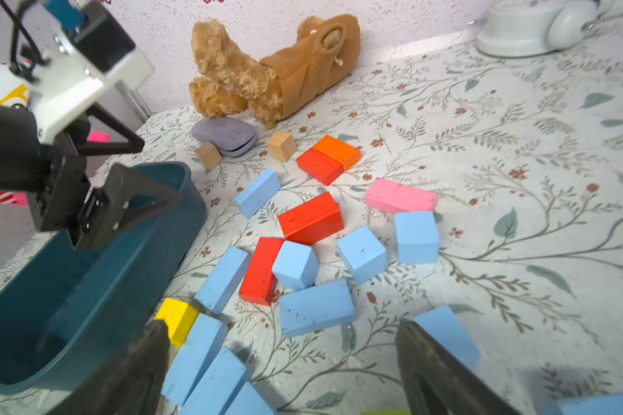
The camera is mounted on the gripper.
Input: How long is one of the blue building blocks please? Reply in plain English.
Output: It measures roughly 2.4 inches.
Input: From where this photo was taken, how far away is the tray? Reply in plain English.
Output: The camera is 9.5 inches from the tray.
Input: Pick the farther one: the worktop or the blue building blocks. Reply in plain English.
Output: The worktop sits farther back.
